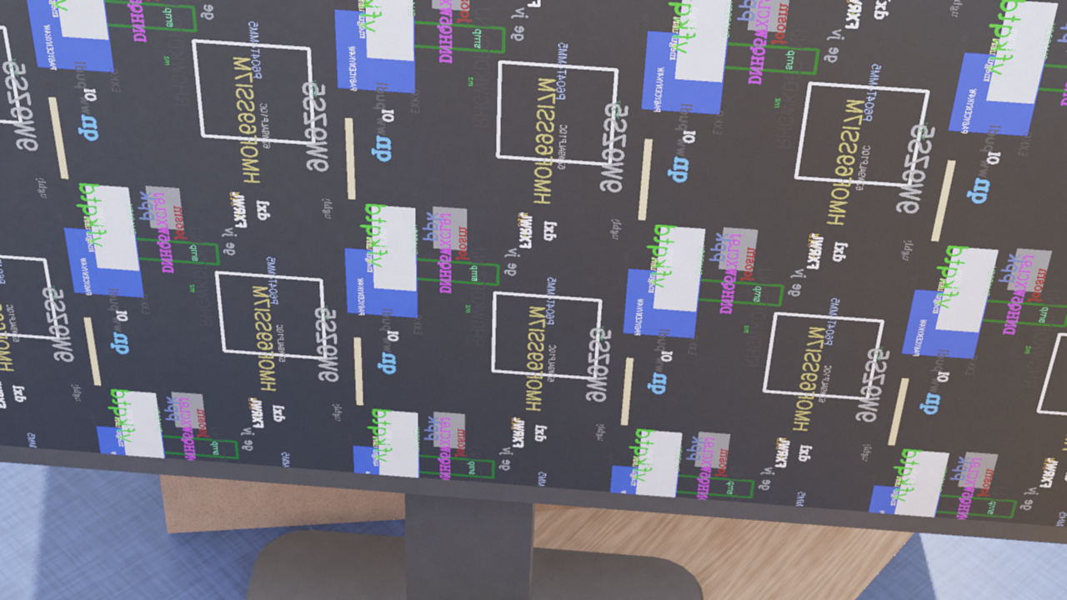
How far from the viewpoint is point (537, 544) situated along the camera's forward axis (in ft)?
3.320

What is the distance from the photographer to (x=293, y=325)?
78.9 centimetres

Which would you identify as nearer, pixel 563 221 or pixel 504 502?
pixel 563 221

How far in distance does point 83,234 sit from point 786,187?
10.43 inches

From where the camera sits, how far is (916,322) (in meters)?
0.763

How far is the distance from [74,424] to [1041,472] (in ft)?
1.296

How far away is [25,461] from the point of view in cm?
85.4

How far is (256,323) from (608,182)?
0.516 ft

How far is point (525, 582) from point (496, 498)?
0.065 meters

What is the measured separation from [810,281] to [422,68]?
0.551 feet

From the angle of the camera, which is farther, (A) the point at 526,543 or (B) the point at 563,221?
(A) the point at 526,543

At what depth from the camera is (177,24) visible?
0.698 m

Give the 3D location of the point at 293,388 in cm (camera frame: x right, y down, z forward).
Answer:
(-9.6, 3.6, 81.2)

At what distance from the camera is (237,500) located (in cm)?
100.0

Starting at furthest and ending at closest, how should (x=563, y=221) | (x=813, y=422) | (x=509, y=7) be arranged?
(x=813, y=422) > (x=563, y=221) > (x=509, y=7)

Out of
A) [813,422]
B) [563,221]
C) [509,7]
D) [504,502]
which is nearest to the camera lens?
[509,7]

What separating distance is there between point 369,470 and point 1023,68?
31.9 centimetres

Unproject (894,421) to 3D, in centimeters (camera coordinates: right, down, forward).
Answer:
(14.3, 4.8, 79.9)

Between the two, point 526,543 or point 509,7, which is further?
point 526,543

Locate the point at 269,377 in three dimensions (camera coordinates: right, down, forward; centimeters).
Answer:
(-10.6, 3.1, 80.9)

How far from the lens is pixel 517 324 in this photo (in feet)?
2.557

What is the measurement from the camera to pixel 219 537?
1.010m

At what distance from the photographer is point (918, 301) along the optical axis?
756 mm
